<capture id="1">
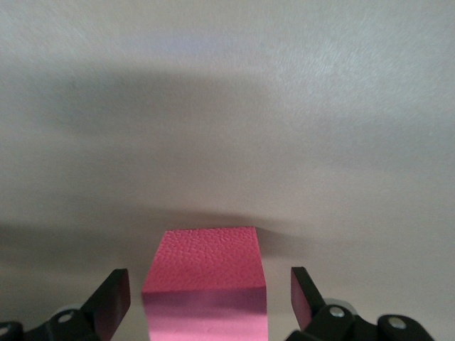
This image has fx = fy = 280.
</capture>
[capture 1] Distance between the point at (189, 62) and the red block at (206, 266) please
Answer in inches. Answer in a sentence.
The distance separating the point at (189, 62) and the red block at (206, 266) is roughly 4.4 inches.

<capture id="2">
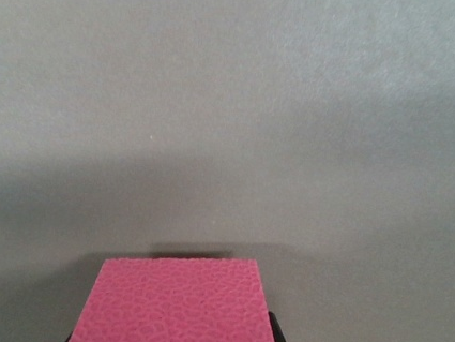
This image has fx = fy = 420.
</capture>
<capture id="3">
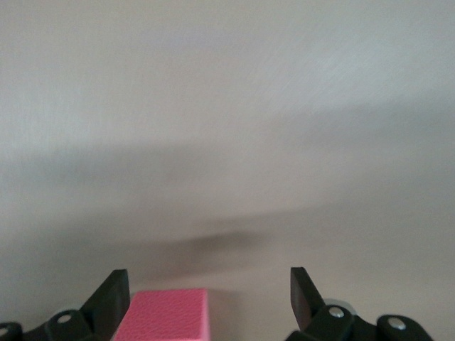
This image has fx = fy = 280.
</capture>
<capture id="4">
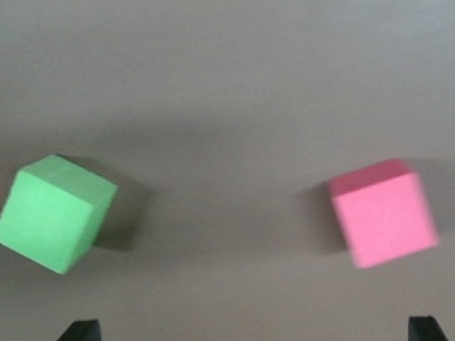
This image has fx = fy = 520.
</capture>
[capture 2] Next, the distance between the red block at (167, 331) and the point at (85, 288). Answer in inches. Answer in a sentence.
Taking depth into account, the red block at (167, 331) and the point at (85, 288) are 3.5 inches apart.

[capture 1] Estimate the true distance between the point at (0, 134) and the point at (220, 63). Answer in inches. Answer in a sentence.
The segment joining the point at (0, 134) and the point at (220, 63) has a length of 5.4 inches.

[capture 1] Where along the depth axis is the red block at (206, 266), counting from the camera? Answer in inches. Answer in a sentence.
The red block at (206, 266) is at a depth of 5.8 inches.

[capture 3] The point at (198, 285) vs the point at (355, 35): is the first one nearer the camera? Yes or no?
no

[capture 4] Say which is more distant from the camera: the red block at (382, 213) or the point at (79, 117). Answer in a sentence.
Of the red block at (382, 213) and the point at (79, 117), the one sitting further away is the point at (79, 117).

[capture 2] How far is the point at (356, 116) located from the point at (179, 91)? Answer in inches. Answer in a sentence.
Between the point at (356, 116) and the point at (179, 91), the distance is 3.1 inches.

